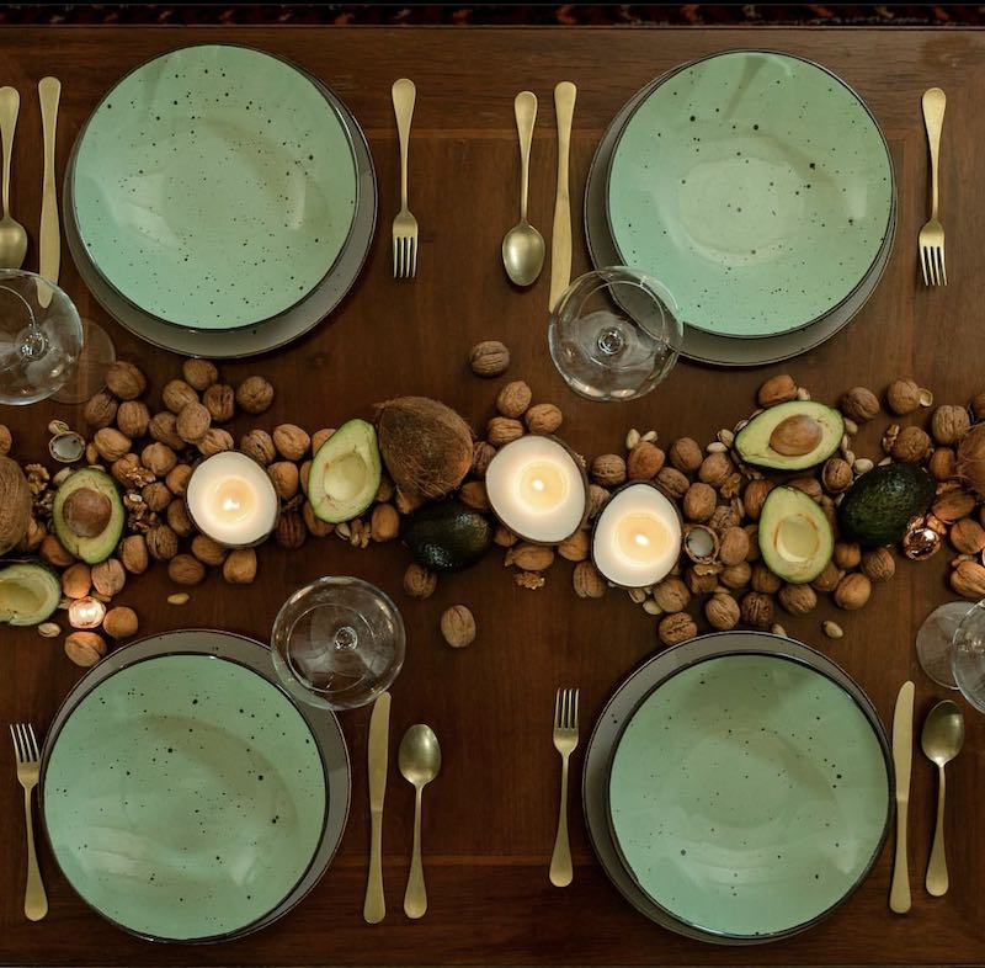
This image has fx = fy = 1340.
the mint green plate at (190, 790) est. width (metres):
0.29
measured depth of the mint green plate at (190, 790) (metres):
1.29
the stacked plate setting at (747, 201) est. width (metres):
0.29
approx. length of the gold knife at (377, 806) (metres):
0.23
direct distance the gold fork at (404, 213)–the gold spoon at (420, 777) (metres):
0.55
